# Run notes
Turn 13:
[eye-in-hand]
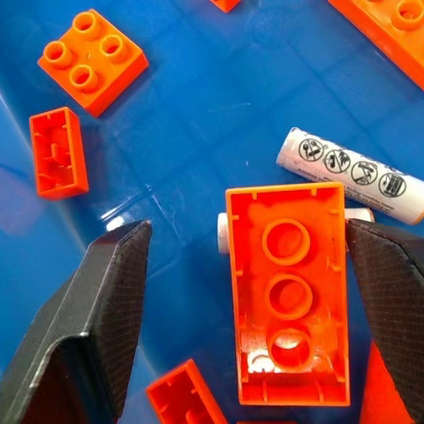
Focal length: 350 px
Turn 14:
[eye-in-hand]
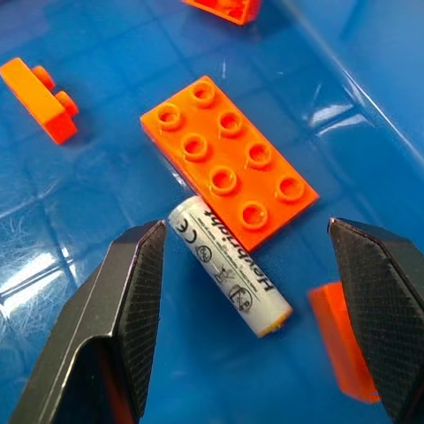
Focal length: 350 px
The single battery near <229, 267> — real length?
49 mm

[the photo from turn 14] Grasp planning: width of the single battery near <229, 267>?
13 mm

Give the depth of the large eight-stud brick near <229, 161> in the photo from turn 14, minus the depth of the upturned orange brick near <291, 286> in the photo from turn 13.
21 mm

